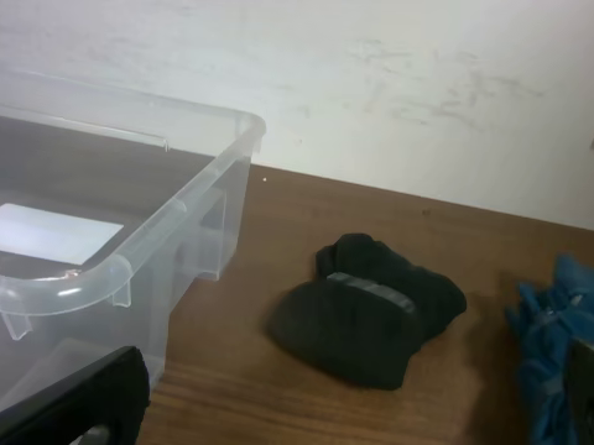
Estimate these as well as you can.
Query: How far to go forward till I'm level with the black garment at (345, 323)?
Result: 16.9 cm
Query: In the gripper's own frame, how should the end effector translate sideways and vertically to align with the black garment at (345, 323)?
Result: 0.5 cm to the right, 12.2 cm down
